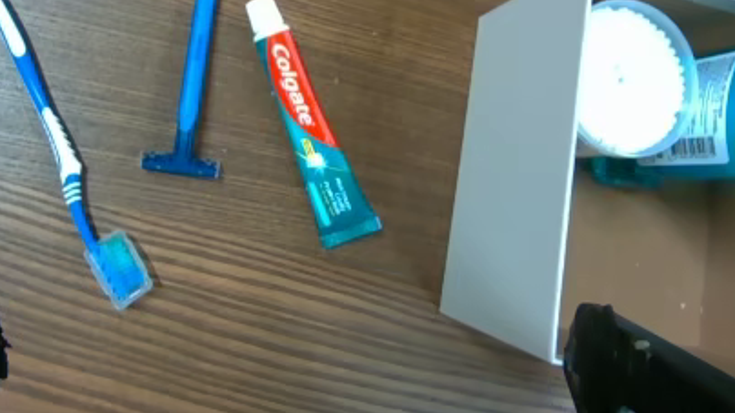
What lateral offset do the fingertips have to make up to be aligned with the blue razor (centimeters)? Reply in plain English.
Laterally, the blue razor lies away from the gripper tips by 4.9 centimetres to the left.
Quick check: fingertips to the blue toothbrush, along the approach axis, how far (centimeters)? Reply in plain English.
The remaining forward travel before the fingers are even with the blue toothbrush is 19.5 centimetres.
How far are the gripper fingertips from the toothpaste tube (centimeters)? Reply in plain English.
The toothpaste tube sits 23.1 centimetres from the gripper's fingertips.
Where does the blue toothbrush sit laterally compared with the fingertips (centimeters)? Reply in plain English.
The left-right offset of the blue toothbrush with respect to the end effector is 11.7 centimetres to the left.
